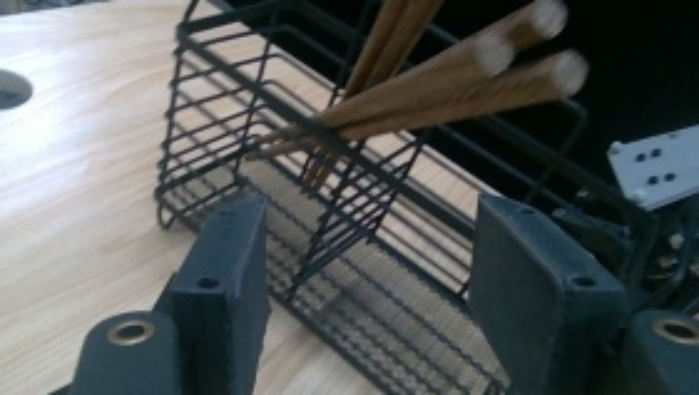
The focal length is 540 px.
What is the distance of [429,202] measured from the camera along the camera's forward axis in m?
0.186

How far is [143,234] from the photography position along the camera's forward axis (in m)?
0.293

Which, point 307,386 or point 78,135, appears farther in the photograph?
point 78,135

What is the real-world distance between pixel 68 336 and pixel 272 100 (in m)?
0.143

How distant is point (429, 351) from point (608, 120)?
900mm

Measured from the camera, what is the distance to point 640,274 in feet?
0.917

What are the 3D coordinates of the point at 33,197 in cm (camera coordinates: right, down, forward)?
(-17.5, 0.0, 28.7)

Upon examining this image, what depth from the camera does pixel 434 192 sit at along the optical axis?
1.377 feet

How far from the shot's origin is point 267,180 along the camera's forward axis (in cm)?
36.2

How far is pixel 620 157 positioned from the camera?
0.294 metres

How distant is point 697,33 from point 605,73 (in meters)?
0.150

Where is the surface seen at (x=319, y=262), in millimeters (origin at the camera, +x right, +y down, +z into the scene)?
(-16, 33, 273)

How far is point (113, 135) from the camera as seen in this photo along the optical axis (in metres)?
0.345

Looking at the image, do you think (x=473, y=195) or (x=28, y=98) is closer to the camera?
(x=28, y=98)

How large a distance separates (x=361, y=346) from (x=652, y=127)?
924mm

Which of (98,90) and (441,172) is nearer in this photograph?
(98,90)

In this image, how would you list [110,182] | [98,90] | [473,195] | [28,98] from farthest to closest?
[473,195], [98,90], [28,98], [110,182]

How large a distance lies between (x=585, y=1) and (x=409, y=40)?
993 millimetres

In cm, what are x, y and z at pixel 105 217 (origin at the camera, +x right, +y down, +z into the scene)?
(-13.6, 1.1, 29.3)

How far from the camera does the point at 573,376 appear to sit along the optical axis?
76mm

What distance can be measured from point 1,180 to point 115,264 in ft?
0.282

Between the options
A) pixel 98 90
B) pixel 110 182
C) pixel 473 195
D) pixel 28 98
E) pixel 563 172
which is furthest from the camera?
pixel 473 195

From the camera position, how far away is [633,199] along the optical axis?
264 millimetres
